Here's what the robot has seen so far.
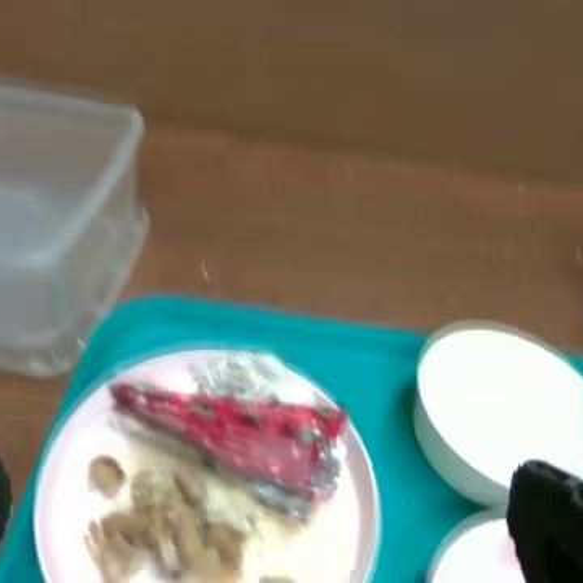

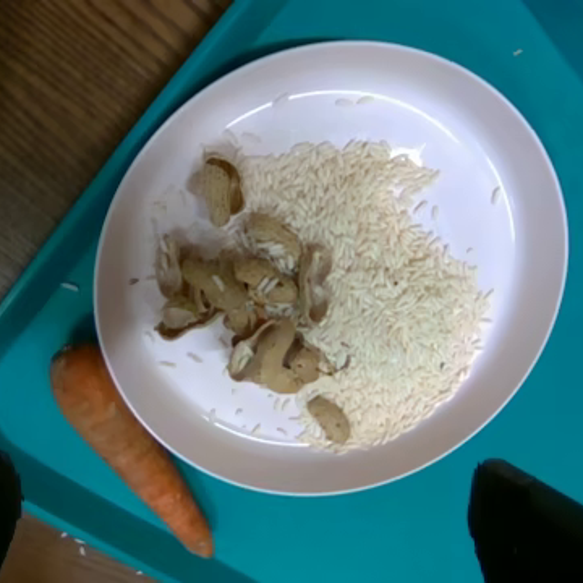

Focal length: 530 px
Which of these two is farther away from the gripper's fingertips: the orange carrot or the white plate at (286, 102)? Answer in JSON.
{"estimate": "white plate"}

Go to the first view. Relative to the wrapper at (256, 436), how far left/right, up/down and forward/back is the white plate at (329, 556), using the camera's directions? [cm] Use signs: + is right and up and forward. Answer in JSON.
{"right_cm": 3.9, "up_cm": -6.4, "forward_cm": -0.2}

